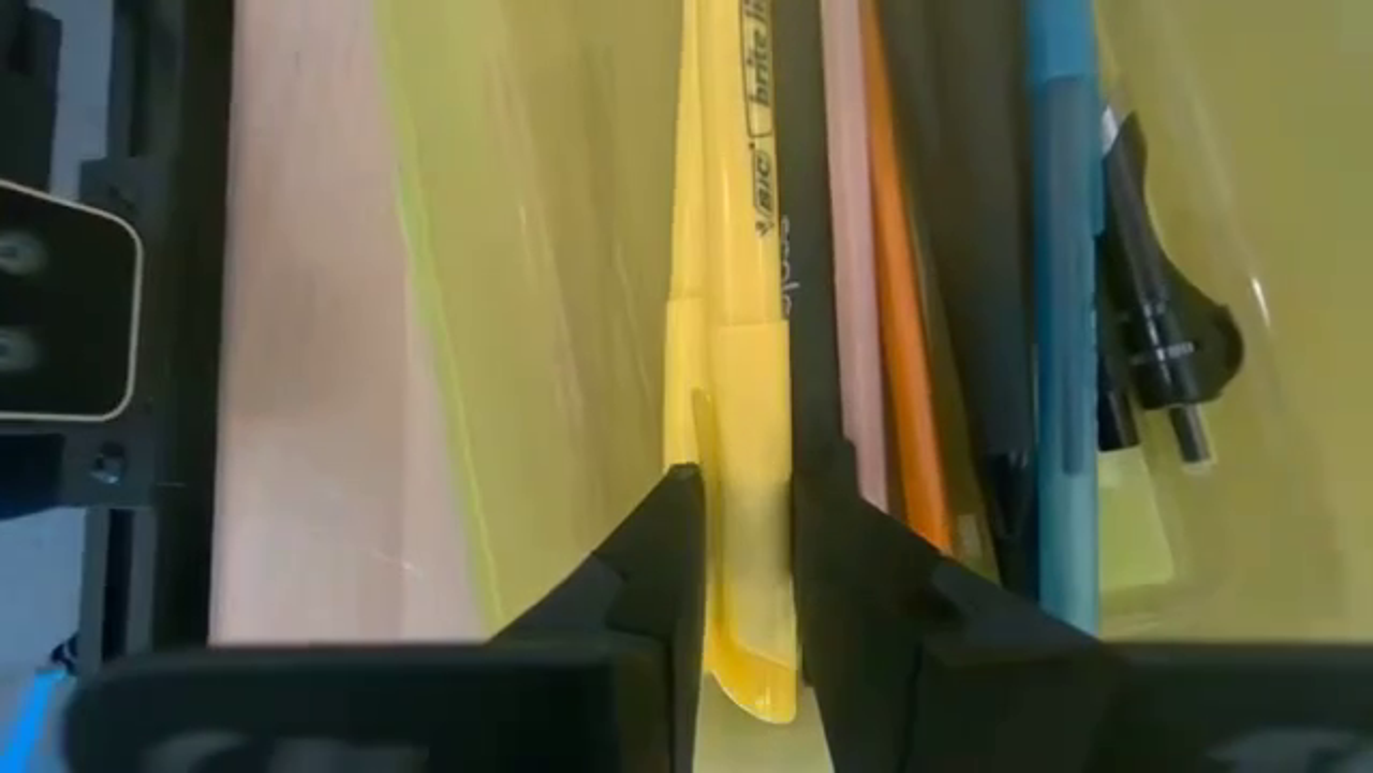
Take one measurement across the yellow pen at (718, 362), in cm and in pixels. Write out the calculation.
True size ≈ 2.1 cm
Endpoints: (663, 364), (787, 360)
Size in the image = sqrt((787 - 663)^2 + (364 - 360)^2) = 124 px
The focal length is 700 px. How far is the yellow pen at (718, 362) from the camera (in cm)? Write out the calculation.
Depth = focal length * true size / size in the image = 700 * 2.1 / 124 = 11.9 cm
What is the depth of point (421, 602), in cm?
13.8
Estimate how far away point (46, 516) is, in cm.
14.8
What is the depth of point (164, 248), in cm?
14.5
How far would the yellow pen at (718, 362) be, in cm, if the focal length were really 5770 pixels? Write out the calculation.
Depth = focal length * true size / size in the image = 5770 * 2.1 / 124 = 97.7 cm
